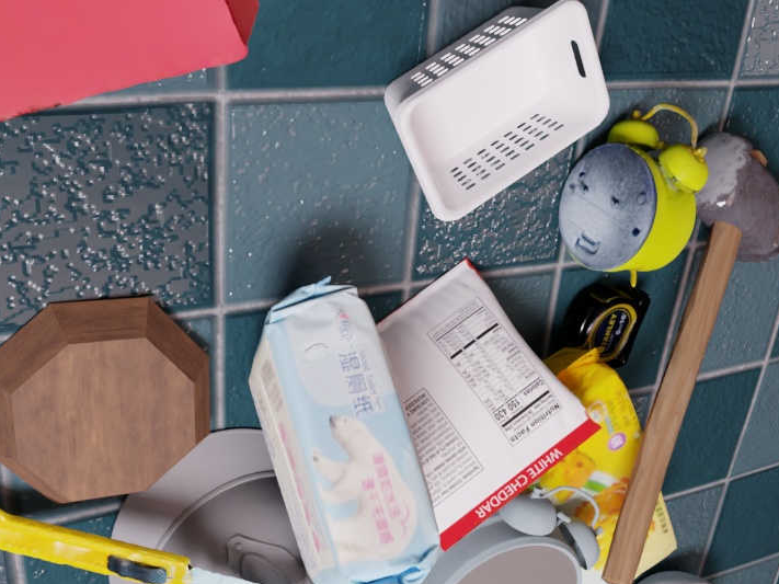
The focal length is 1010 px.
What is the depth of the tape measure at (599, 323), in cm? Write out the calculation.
Edge pixels: (641, 289), (610, 366)
Actual span: about 6.1 cm
Span in the image = sqrt((641 - 610)^2 + (366 - 289)^2) = 83 px
Distance from the camera = focal length * actual span / span in the image = 1010 * 6.1 / 83 = 74.2 cm
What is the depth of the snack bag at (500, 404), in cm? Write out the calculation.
Edge pixels: (389, 314), (524, 489)
Actual span: about 14.4 cm
Span in the image = sqrt((524 - 389)^2 + (489 - 314)^2) = 221 px
Distance from the camera = focal length * actual span / span in the image = 1010 * 14.4 / 221 = 65.8 cm
